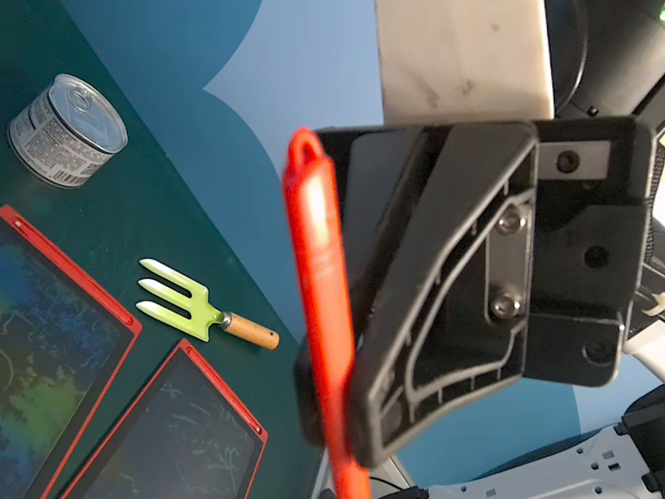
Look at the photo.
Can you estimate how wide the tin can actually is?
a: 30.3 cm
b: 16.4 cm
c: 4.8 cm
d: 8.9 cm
d

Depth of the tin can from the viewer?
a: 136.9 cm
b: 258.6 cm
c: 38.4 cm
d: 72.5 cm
c

